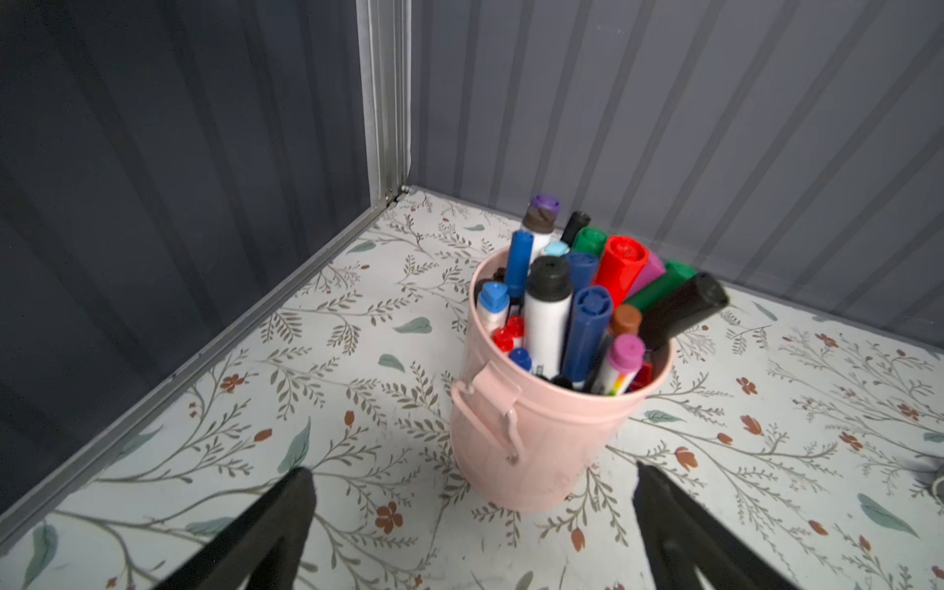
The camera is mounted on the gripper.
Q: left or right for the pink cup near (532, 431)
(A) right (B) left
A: A
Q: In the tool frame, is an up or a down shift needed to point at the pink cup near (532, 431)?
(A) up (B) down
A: B
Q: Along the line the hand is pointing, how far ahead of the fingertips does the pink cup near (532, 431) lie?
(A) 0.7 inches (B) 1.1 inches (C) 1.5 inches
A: C
